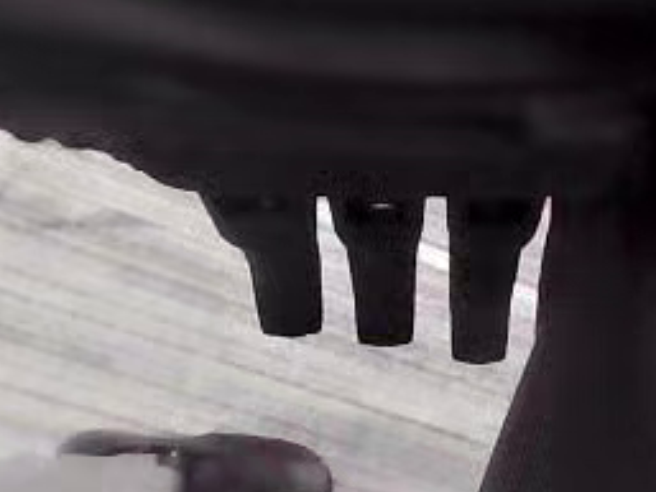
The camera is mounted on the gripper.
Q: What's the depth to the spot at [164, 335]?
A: 633 mm.
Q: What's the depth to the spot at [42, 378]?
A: 615 mm.
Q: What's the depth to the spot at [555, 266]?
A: 74 mm.
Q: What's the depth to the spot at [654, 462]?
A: 57 mm.
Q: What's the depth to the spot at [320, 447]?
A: 649 mm.
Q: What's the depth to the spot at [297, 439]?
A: 643 mm.
